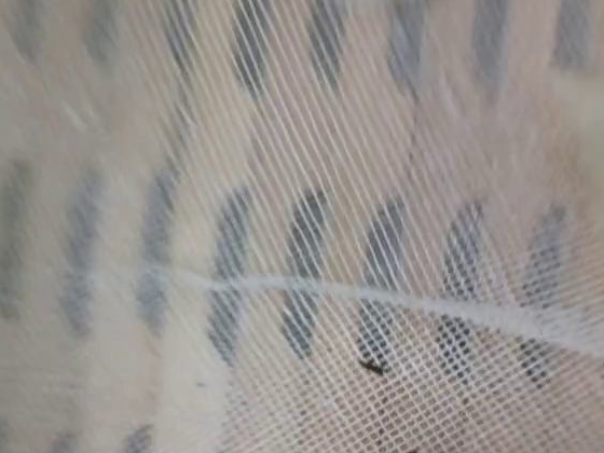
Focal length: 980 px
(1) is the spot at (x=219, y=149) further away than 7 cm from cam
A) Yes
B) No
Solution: A) Yes
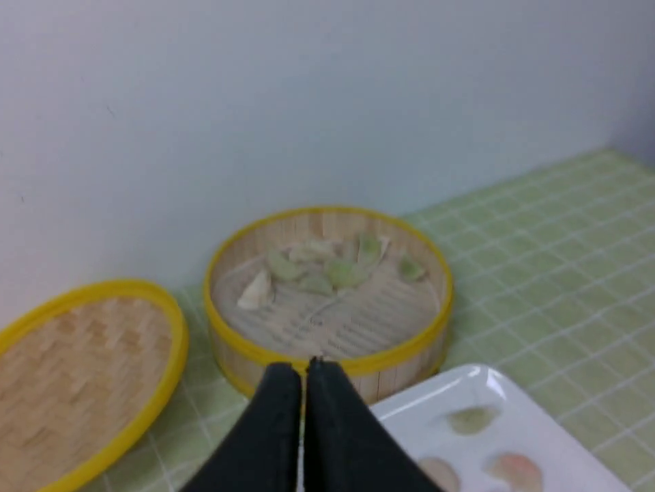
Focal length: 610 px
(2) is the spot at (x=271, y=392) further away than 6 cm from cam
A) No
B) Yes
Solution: B) Yes
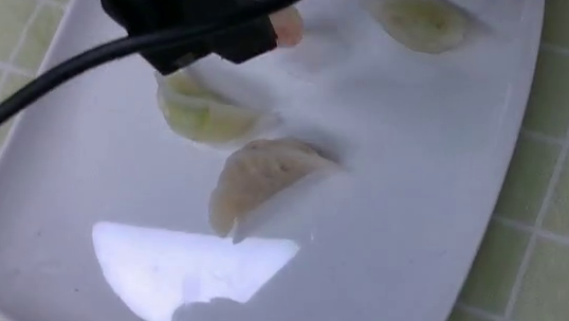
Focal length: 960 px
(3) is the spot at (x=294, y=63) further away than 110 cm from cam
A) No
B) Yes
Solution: A) No
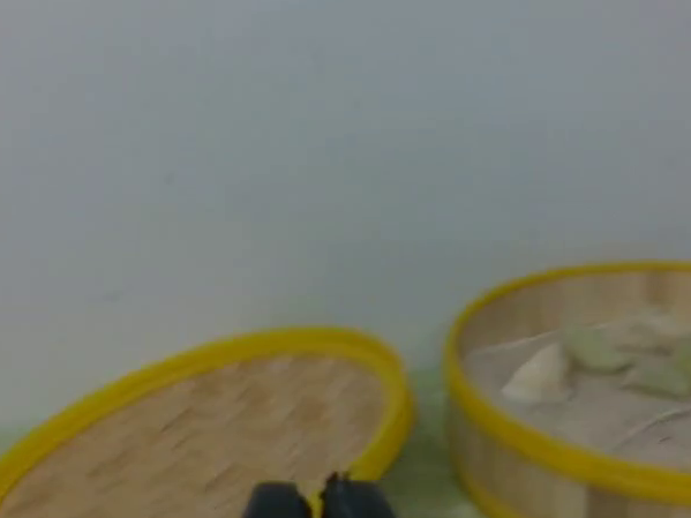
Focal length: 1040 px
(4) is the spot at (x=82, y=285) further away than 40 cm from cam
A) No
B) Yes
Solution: B) Yes
